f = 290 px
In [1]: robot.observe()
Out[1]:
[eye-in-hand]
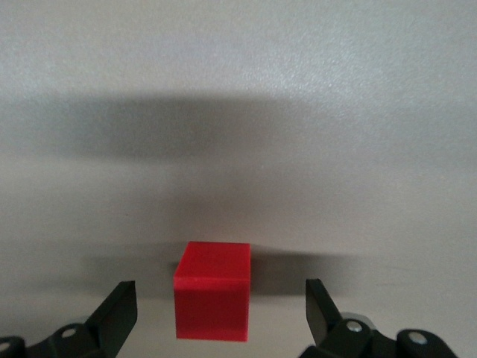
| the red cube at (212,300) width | 3 cm. |
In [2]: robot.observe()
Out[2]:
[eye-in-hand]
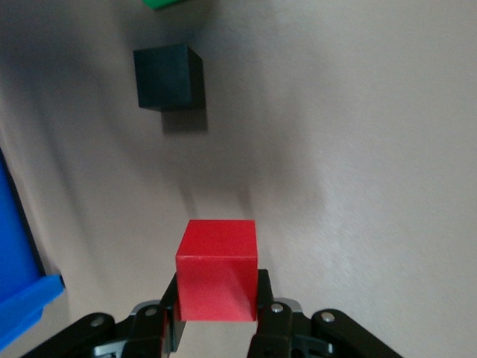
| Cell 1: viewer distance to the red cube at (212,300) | 13 cm. |
